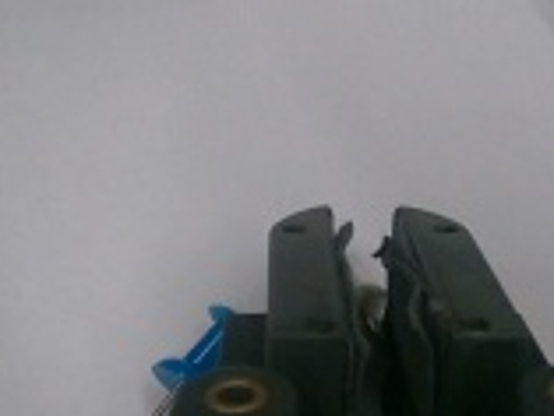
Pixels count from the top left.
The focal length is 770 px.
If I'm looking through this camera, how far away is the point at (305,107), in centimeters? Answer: 13.5 centimeters
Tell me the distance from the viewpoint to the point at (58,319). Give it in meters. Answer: 0.115 meters
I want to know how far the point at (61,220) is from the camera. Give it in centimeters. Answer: 12.4 centimeters
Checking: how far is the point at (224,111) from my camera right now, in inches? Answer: 5.3 inches
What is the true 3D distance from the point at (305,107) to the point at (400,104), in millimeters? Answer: 17 millimeters
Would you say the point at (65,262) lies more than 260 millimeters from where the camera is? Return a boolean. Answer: false
